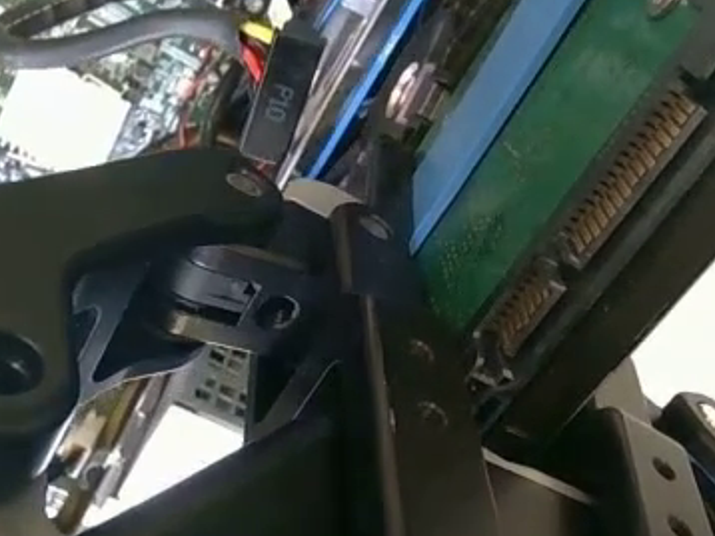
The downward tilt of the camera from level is 61 deg.
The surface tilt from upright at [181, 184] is 8 deg.
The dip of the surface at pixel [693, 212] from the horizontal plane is 25 deg.
